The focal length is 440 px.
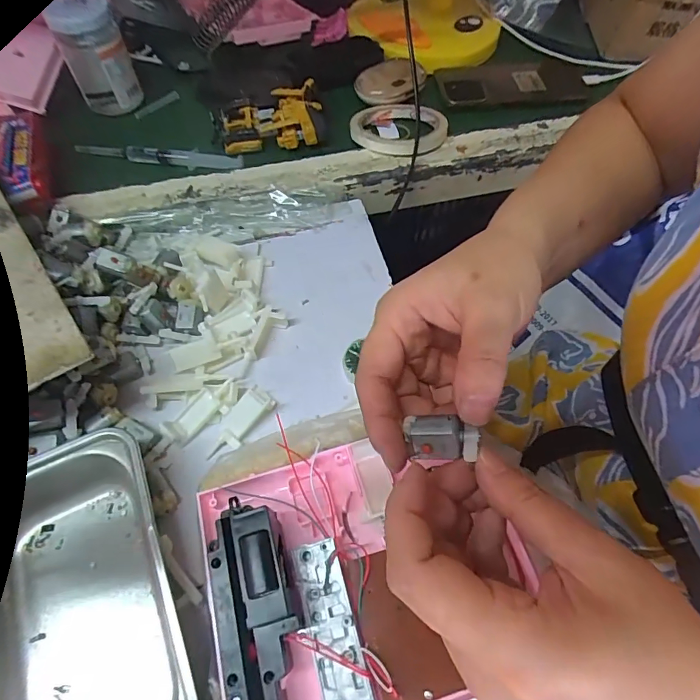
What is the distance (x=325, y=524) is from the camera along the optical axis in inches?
9.61

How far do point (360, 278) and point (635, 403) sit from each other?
22.7cm

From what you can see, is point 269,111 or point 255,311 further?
point 269,111

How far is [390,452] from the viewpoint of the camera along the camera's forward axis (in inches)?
7.55

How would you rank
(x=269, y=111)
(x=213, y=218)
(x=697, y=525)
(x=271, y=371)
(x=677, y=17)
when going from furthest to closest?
(x=677, y=17)
(x=269, y=111)
(x=213, y=218)
(x=271, y=371)
(x=697, y=525)

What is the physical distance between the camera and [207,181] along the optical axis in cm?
41.6

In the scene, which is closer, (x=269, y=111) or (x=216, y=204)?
(x=216, y=204)

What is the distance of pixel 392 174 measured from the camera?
1.414ft

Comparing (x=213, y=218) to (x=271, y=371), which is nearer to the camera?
(x=271, y=371)

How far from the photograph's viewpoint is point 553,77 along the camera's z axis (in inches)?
20.88

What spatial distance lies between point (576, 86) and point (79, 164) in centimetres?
54.9

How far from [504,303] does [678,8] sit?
557 millimetres

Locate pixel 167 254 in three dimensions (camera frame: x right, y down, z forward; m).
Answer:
(-0.155, -0.081, 0.377)

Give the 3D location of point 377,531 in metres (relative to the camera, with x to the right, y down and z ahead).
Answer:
(0.015, 0.103, 0.252)

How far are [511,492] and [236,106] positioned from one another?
1.484 ft

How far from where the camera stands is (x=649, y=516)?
0.841 feet

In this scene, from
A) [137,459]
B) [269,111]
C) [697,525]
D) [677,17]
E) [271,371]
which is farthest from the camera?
[677,17]

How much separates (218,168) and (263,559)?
0.37 meters

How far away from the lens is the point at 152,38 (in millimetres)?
561

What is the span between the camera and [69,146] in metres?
0.45

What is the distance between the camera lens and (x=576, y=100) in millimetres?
501

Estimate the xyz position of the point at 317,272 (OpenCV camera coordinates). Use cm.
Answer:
(-2.8, -6.7, 38.6)

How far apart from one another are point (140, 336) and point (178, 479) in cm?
11.7
